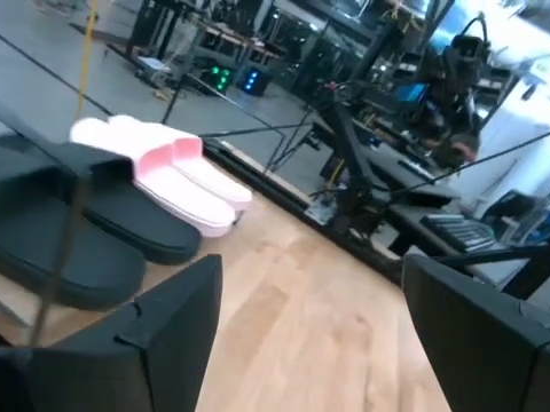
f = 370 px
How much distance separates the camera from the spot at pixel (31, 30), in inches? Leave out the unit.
144.3

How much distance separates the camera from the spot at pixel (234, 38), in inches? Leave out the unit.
178.6

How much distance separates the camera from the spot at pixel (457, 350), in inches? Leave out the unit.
3.1

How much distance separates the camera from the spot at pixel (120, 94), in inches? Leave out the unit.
135.8

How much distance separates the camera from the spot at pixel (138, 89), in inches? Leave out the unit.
149.8

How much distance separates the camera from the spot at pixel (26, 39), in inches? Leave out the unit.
133.2

